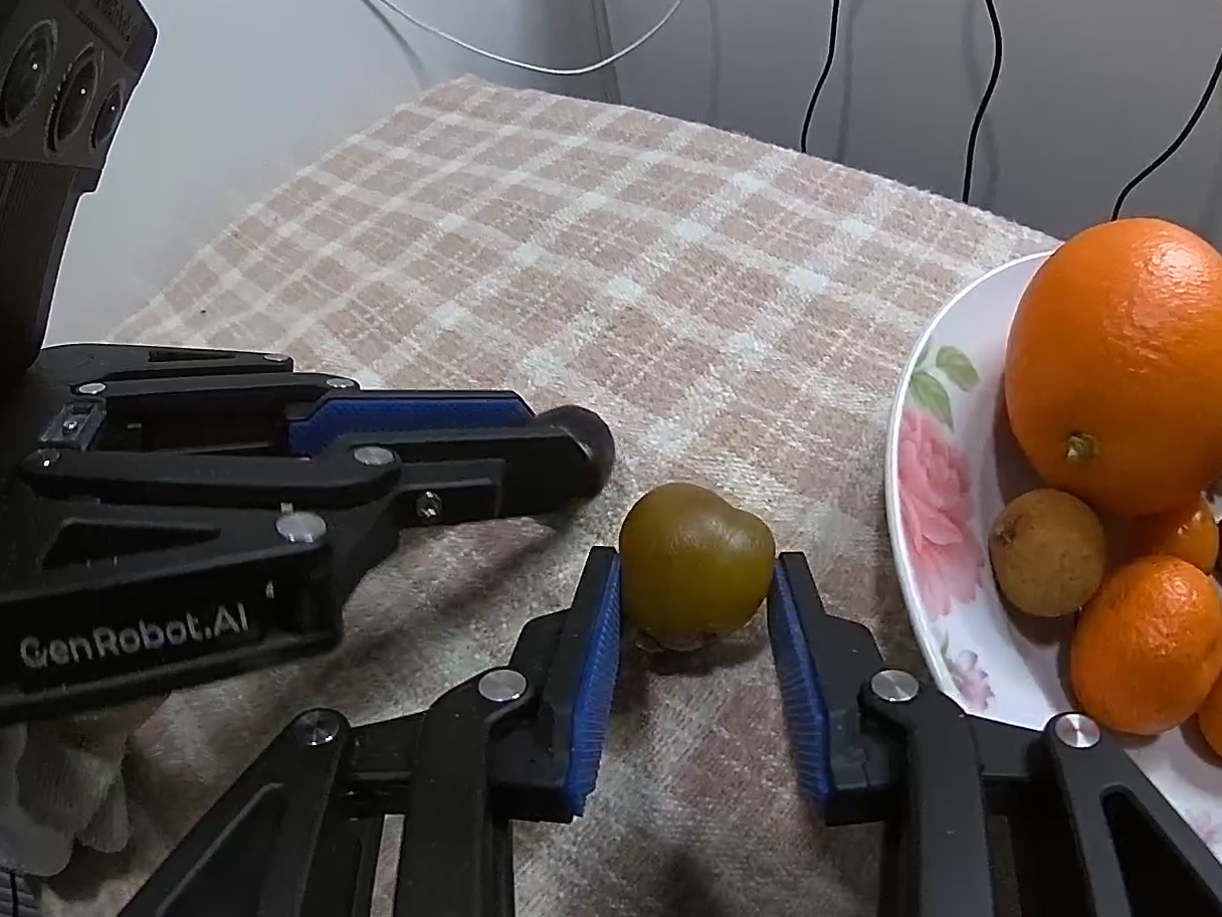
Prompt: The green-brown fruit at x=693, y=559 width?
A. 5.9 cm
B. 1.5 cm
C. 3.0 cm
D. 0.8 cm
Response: C. 3.0 cm

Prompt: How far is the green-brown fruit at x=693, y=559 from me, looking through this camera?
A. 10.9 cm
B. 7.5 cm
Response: A. 10.9 cm

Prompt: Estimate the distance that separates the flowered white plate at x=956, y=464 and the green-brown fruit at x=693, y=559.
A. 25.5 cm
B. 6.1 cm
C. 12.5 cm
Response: B. 6.1 cm

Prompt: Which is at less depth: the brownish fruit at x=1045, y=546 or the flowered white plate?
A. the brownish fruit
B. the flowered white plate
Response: A. the brownish fruit

